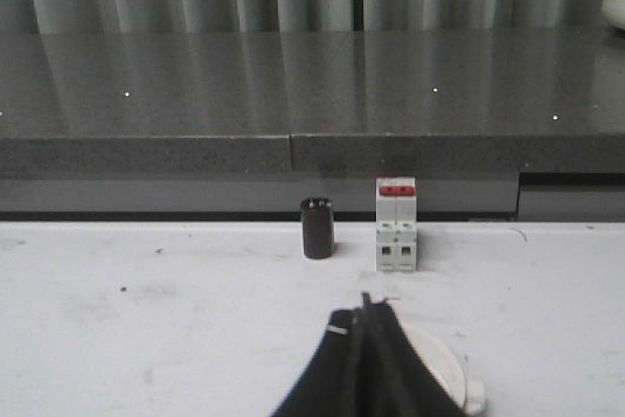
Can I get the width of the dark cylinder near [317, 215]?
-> 27 millimeters
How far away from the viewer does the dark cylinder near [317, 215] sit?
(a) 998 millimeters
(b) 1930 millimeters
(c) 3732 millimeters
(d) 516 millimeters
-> (d) 516 millimeters
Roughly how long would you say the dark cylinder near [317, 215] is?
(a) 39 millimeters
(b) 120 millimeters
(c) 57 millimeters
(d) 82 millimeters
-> (c) 57 millimeters
